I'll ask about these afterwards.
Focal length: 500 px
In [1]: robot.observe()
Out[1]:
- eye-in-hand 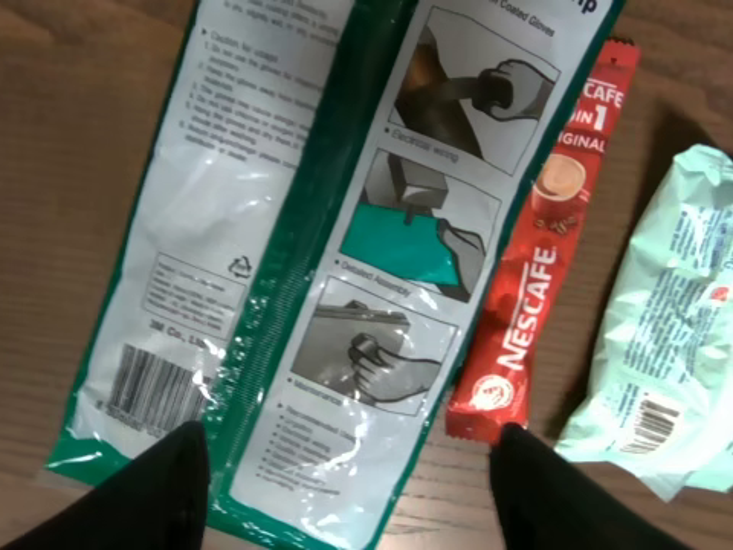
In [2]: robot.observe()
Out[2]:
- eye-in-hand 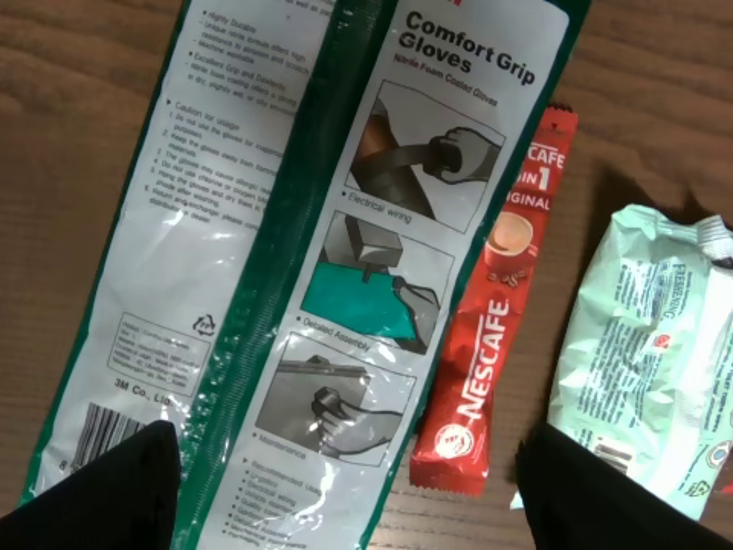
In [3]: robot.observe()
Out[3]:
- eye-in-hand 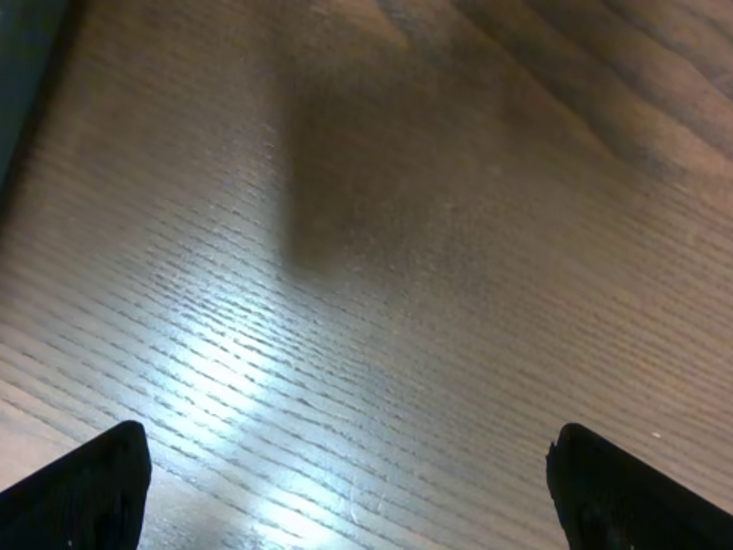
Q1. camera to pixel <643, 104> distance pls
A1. 0.168 m.

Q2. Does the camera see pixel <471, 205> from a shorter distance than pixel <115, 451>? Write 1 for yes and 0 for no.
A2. 0

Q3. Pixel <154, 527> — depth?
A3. 0.189 m.

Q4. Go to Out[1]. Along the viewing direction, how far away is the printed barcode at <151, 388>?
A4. 0.184 m.

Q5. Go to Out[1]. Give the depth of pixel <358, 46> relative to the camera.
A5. 0.162 m.

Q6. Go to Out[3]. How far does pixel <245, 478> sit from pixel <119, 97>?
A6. 0.144 m.

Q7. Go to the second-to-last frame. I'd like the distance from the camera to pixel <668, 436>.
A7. 0.193 m.

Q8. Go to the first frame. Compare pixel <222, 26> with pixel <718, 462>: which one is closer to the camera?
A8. Pixel <222, 26>.

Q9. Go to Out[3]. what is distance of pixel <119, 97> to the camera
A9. 0.159 m.

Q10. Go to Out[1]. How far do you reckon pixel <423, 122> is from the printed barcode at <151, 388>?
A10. 0.138 m.

